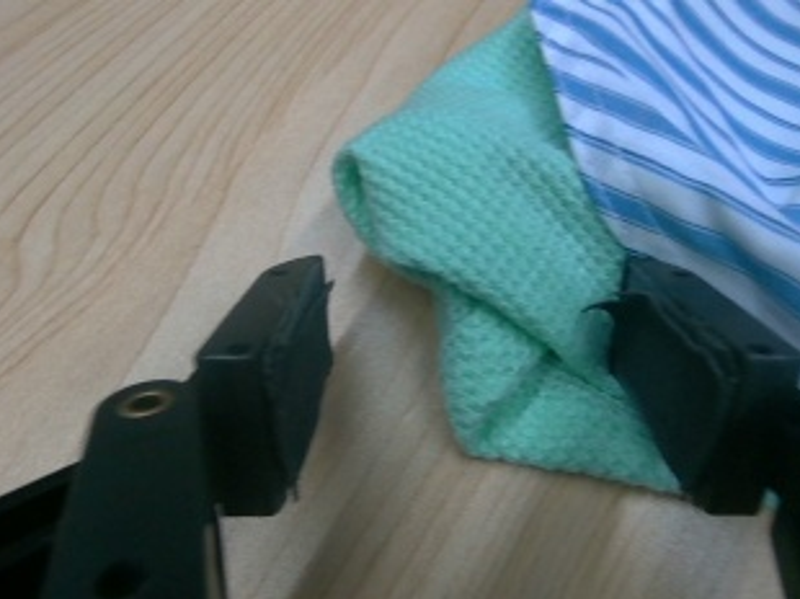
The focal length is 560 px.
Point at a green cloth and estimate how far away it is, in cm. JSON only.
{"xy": [458, 187], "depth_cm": 9.1}
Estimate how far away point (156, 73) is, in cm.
14.4
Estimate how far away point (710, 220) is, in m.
0.089
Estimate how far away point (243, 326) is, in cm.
7.5
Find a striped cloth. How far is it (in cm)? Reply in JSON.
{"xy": [772, 117], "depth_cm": 12.4}
